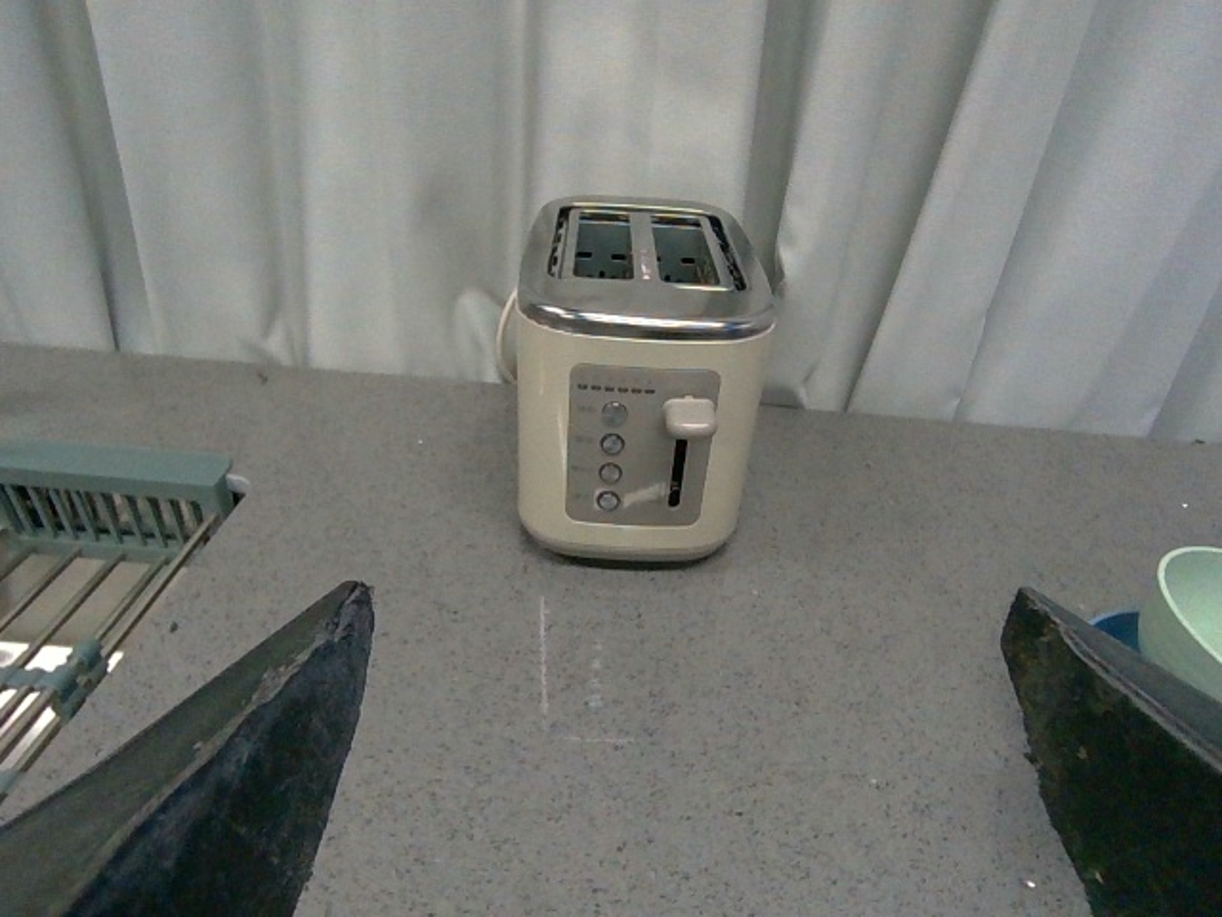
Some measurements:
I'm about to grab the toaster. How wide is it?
I'd put it at 14.0cm.
